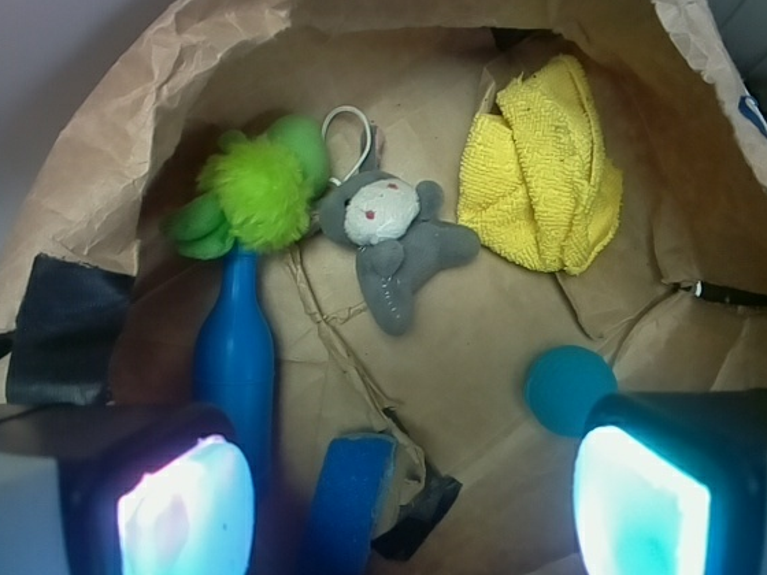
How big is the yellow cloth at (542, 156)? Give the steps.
True size ~ 9.4 cm
Endpoints: (536, 271), (547, 62)
Apparent size = sqrt((547 - 536)**2 + (271 - 62)**2) = 209 px
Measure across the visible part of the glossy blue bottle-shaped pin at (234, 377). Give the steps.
True size ~ 3.2 cm
Endpoints: (193, 377), (275, 377)
Apparent size = 275 - 193 = 82 px
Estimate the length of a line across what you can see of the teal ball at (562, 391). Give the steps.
True size ~ 3.9 cm
Endpoints: (539, 421), (593, 352)
Apparent size = sqrt((593 - 539)**2 + (421 - 352)**2) = 88 px
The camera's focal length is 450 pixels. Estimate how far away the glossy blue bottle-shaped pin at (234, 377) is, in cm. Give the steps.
Depth = focal length * true size / apparent size = 450 * 3.2 / 82 = 17.6 cm
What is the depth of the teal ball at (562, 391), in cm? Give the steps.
Depth = focal length * true size / apparent size = 450 * 3.9 / 88 = 19.9 cm
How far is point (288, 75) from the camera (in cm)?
18.8
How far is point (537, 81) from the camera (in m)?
0.194
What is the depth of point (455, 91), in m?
0.219
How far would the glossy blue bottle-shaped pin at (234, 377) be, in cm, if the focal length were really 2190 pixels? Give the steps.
Depth = focal length * true size / apparent size = 2190 * 3.2 / 82 = 85.5 cm
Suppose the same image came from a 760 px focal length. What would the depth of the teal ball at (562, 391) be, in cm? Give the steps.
Depth = focal length * true size / apparent size = 760 * 3.9 / 88 = 33.7 cm
